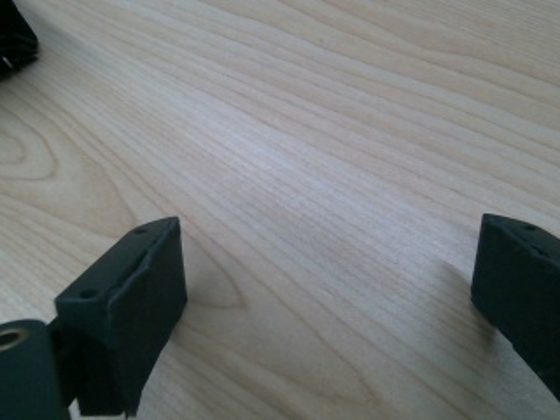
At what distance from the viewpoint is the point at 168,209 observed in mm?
118

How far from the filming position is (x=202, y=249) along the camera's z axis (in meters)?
0.111

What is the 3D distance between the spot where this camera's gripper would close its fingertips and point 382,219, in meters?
0.018

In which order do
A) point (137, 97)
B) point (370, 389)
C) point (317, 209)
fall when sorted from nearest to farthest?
point (370, 389), point (317, 209), point (137, 97)

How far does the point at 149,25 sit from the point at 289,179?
0.320ft

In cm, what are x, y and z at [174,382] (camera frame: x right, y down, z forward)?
(-2.6, 4.2, 9.4)

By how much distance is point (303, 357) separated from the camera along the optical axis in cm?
9.6

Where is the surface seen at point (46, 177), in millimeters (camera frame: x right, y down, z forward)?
(-75, -10, 125)

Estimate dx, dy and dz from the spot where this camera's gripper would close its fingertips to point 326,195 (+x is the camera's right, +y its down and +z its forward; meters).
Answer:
(0.001, -0.011, 0.006)

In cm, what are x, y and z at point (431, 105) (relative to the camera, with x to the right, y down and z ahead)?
(5.4, -3.7, 13.4)

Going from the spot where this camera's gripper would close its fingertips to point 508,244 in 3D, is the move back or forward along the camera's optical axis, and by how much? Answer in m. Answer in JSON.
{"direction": "back", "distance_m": 0.037}

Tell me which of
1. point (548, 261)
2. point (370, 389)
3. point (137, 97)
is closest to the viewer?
point (548, 261)

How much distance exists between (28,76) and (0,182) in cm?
4.9

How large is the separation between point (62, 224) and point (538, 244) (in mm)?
124

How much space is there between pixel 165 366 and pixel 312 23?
139 millimetres

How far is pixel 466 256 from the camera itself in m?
0.107

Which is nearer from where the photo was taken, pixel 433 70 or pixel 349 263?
pixel 349 263

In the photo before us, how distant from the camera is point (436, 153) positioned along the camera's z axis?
0.124 m

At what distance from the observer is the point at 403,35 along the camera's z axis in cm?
15.3

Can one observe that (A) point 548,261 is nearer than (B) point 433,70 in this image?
Yes

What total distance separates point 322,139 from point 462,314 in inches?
2.70

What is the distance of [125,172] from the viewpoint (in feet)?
0.411

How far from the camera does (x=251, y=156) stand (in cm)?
12.6

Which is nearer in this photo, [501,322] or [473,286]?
[501,322]

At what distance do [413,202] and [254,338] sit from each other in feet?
0.203

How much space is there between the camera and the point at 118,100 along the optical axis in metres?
0.141

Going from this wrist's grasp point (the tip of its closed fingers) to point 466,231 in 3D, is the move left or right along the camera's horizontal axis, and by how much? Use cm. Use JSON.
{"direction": "right", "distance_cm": 4.2}
